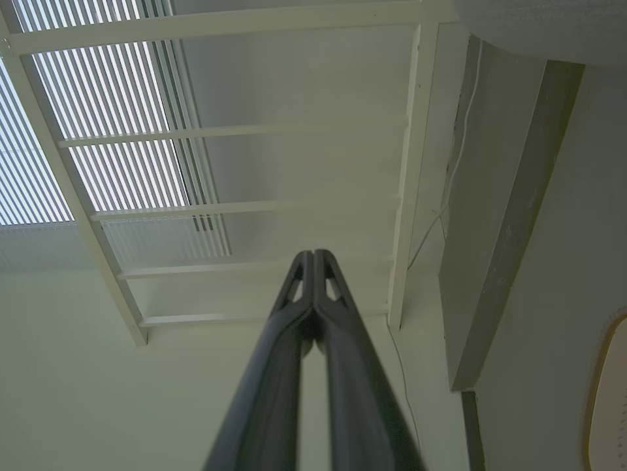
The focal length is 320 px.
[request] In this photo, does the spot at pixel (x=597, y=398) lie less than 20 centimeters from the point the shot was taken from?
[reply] no
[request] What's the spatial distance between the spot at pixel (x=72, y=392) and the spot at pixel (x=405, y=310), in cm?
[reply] 114 centimeters
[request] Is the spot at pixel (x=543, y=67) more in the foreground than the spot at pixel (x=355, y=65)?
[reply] yes
